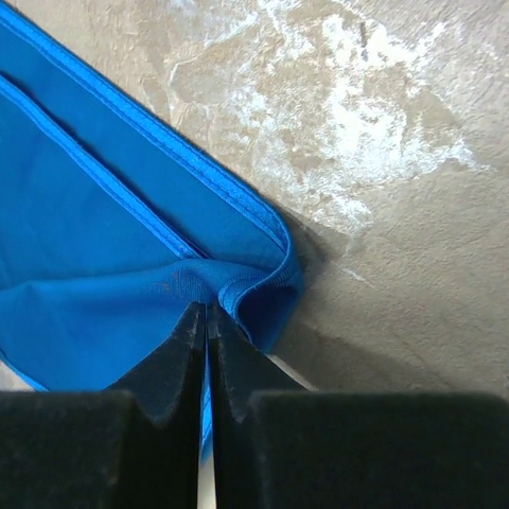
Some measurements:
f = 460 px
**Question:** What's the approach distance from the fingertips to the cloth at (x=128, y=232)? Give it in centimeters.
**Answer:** 4.1

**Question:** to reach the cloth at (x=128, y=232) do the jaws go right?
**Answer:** no

